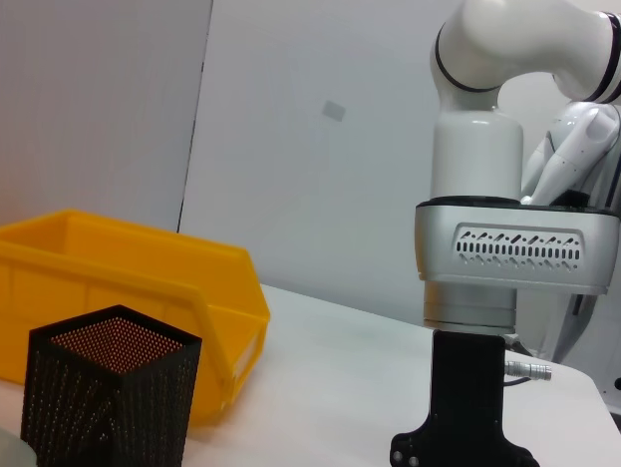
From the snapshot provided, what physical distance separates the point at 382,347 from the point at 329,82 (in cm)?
36.1

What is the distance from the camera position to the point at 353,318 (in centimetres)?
79.8

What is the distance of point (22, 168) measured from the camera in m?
0.55

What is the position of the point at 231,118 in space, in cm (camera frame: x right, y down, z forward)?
(-11.1, -16.3, 85.6)

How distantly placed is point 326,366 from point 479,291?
29.3cm

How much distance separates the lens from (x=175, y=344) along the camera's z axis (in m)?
0.39

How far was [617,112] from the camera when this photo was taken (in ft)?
5.93

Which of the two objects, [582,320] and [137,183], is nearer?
[137,183]

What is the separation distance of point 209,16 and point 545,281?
64.4cm

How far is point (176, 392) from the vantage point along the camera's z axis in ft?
1.20

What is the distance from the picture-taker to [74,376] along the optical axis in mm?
330

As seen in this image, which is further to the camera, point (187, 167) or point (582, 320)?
point (582, 320)

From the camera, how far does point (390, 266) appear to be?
85.4 centimetres

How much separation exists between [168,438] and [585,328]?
70.96 inches

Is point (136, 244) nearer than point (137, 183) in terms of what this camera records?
Yes

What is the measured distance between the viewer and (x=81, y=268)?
0.45 m

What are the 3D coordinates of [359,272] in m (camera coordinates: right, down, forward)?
(0.069, 0.056, 0.862)
